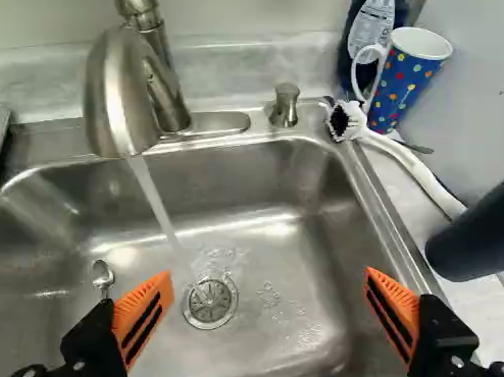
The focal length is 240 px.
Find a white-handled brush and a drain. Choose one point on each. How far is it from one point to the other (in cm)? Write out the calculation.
White-handled brush: at (345, 119), depth ≈ 40.3 cm
Drain: at (209, 305), depth ≈ 49.7 cm
Gap across the image ≈ 42.1 cm
Depth gap = 49.7 − 40.3 = 9.4 cm
Distance = √(gap across the image² + depth gap²) = √(42.1² + 9.4²) = 43.1 cm
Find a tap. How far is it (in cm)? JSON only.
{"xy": [135, 104], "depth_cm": 17.4}
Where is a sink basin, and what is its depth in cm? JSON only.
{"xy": [284, 213], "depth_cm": 56.7}
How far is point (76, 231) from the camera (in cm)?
46.5
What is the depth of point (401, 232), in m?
0.357
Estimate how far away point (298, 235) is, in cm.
55.9
